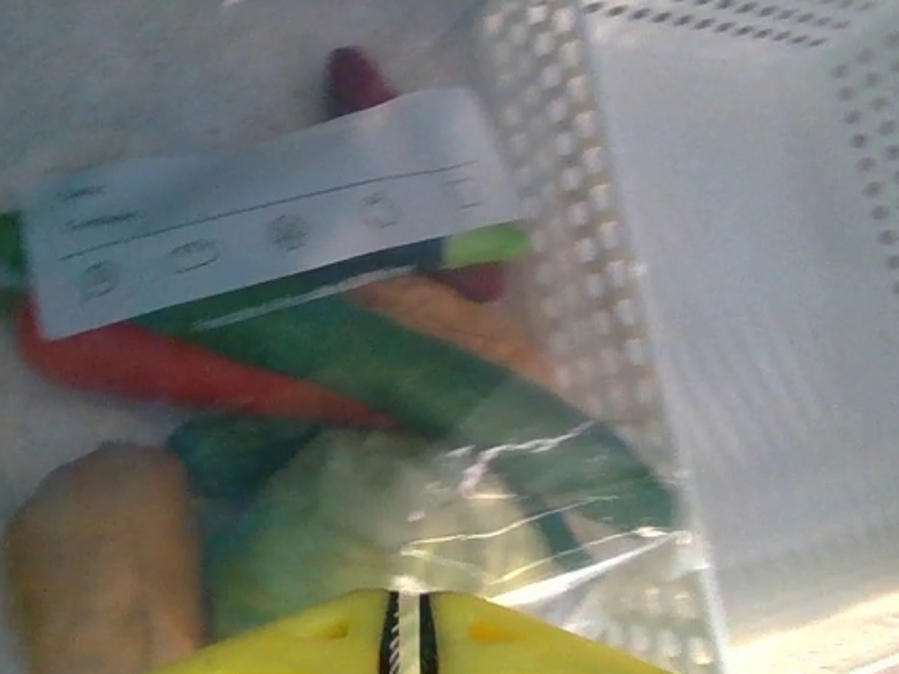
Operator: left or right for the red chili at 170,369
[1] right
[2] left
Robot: [2] left
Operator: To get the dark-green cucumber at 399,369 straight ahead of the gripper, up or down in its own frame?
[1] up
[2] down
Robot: [2] down
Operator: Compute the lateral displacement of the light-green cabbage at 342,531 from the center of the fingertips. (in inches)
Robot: left 0.7 in
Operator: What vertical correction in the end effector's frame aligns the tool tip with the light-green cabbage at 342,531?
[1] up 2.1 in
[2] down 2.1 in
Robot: [2] down 2.1 in
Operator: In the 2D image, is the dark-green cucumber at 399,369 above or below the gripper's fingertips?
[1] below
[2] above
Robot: [2] above
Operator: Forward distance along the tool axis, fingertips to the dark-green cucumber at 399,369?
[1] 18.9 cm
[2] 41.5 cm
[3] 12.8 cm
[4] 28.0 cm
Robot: [3] 12.8 cm
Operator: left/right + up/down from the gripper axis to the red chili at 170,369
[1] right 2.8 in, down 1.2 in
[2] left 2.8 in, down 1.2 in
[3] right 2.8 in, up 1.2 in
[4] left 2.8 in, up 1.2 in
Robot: [2] left 2.8 in, down 1.2 in
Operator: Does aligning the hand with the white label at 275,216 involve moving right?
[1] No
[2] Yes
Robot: [1] No
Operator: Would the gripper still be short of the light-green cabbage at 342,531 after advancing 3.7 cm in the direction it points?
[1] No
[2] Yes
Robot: [2] Yes
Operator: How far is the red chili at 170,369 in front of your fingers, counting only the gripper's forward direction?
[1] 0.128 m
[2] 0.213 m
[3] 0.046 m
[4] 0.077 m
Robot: [1] 0.128 m
